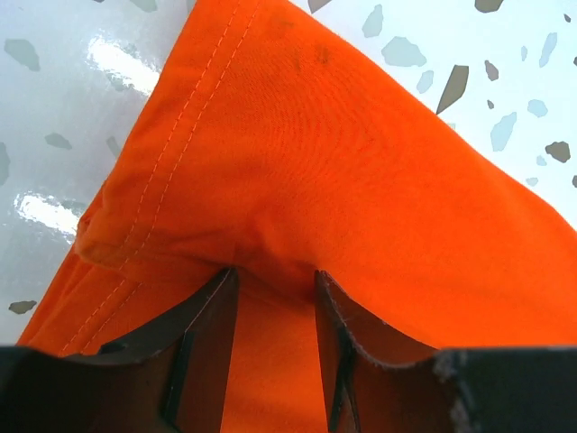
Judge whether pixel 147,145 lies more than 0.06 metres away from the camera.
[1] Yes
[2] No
1
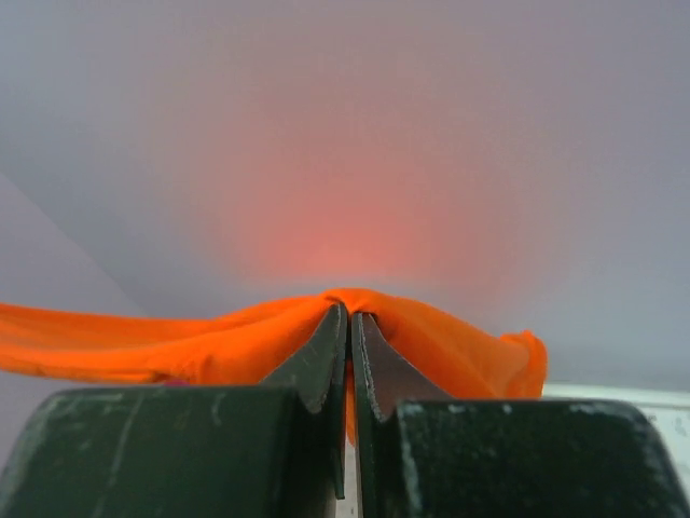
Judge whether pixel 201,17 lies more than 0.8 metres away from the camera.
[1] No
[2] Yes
1
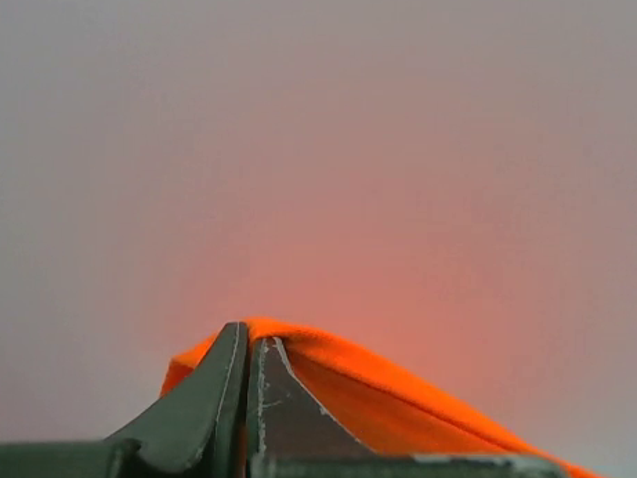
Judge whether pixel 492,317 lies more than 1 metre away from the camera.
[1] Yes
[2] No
2
